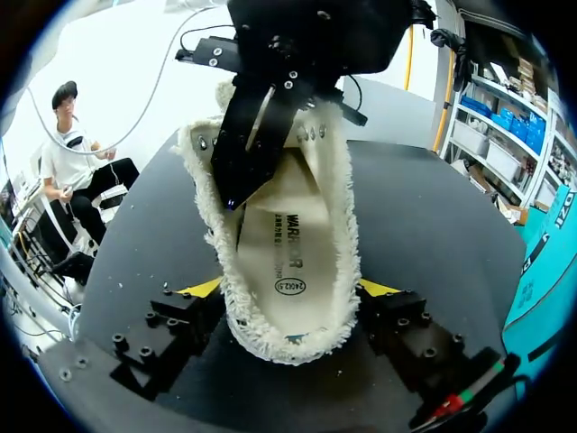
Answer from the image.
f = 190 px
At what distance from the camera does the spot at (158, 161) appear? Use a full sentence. The depth of the spot at (158, 161) is 11.5 inches.
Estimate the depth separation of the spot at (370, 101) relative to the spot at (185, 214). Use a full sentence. From the viewpoint, the spot at (370, 101) is farther than the spot at (185, 214) by approximately 5.1 inches.
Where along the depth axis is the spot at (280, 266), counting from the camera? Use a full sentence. The depth of the spot at (280, 266) is 4.5 inches.
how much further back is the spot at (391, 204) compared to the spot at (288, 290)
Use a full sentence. The camera's distance to the spot at (391, 204) is greater than its distance to the spot at (288, 290) by 4.0 inches.
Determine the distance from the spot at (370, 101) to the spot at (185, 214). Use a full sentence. The spot at (370, 101) and the spot at (185, 214) sit about 15.0 inches from each other.
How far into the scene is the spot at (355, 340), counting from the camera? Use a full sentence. Along the camera's viewing axis, the spot at (355, 340) is 3.8 inches out.
